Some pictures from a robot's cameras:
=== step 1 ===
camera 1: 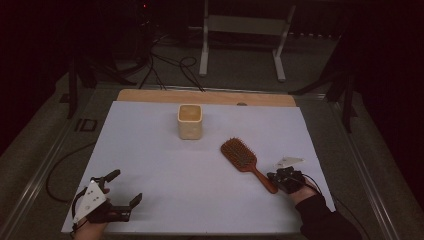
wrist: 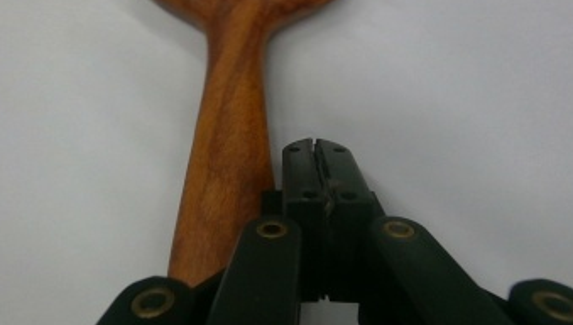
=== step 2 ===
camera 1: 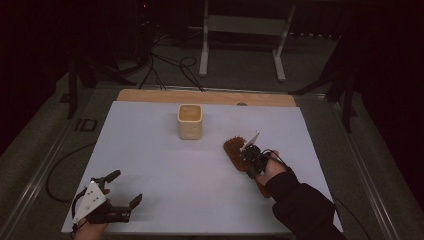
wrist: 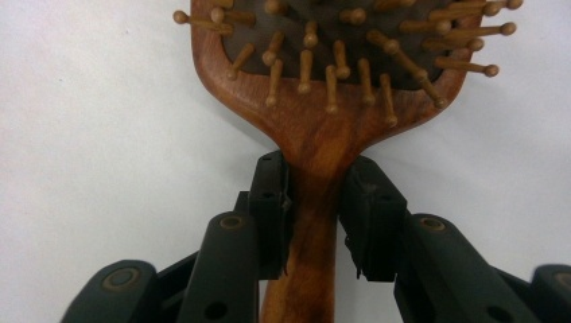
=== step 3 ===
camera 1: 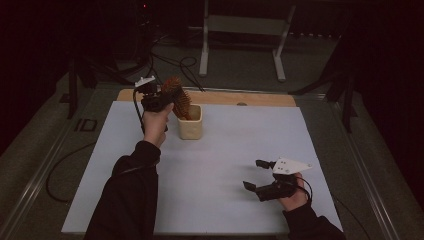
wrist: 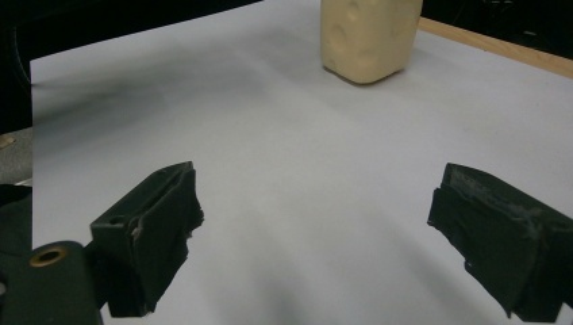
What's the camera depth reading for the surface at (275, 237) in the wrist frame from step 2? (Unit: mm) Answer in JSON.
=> {"estimate_mm": 69}
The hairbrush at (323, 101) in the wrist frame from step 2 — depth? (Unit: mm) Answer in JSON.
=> {"estimate_mm": 73}
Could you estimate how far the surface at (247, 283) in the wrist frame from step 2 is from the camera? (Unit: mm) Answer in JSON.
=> {"estimate_mm": 49}
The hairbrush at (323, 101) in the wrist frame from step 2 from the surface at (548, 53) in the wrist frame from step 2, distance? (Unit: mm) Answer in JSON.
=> {"estimate_mm": 91}
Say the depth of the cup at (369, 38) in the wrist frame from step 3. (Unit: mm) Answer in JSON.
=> {"estimate_mm": 284}
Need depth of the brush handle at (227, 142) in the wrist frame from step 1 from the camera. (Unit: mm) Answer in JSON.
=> {"estimate_mm": 90}
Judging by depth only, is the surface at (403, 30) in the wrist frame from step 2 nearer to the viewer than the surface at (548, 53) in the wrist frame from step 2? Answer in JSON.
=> {"estimate": true}
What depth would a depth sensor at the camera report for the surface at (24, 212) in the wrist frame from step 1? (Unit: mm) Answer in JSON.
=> {"estimate_mm": 106}
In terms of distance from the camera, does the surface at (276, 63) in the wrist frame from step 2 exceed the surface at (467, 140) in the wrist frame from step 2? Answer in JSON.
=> {"estimate": false}
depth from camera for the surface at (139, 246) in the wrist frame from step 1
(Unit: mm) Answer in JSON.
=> {"estimate_mm": 107}
